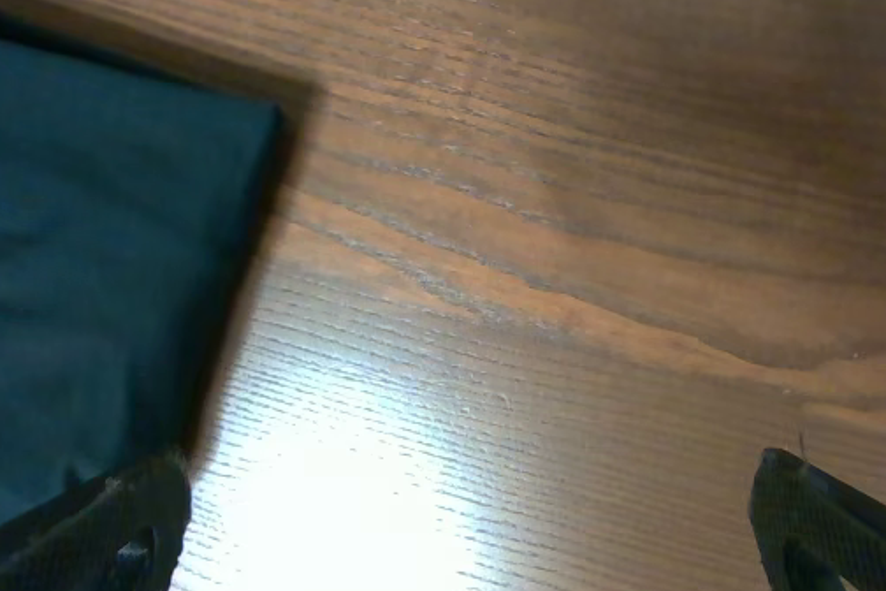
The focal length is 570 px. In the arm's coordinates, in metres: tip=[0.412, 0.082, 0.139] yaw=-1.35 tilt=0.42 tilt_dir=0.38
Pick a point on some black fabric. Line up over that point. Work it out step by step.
Black fabric: at (88, 162)
Going straight down, the gripper lands at: (493, 363)
Error right in the picture ≈ -0.172 m
Error up in the picture ≈ 0.085 m
Picture right, in the arm's axes = (cos(yaw), sin(yaw)) = (cos(-1.35), sin(-1.35)) = (0.219, -0.976)
Picture up, in the arm's axes = (-sin(yaw), cos(yaw)) = (0.976, 0.219)
Move = error right * picture right + error up * picture up = -0.172 * (0.219, -0.976) + 0.085 * (0.976, 0.219) = (0.045, 0.186) m
Target = tip + move = (0.412, 0.082) + (0.045, 0.186) = (0.457, 0.268) m
Length of the move = sqrt(0.045^2 + 0.186^2) = 0.191 m
Already lined up (within 0.02 m)? 0.191 >= 0.02, so no
